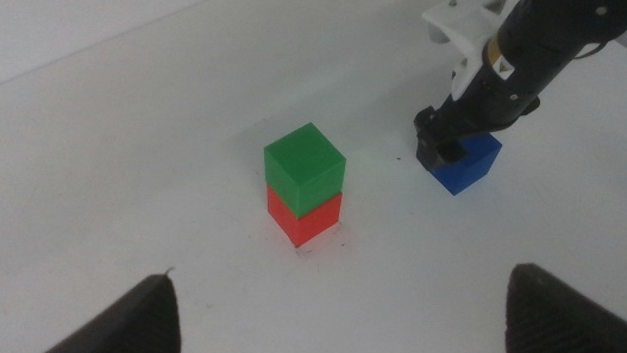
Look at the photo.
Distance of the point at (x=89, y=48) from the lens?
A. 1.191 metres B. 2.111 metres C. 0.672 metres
C.
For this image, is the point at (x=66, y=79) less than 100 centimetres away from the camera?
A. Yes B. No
A.
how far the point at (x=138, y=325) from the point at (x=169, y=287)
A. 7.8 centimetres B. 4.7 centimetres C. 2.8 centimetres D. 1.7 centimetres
D.
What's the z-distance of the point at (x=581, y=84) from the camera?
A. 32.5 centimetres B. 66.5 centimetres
B.
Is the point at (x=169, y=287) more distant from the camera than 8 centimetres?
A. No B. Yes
B.
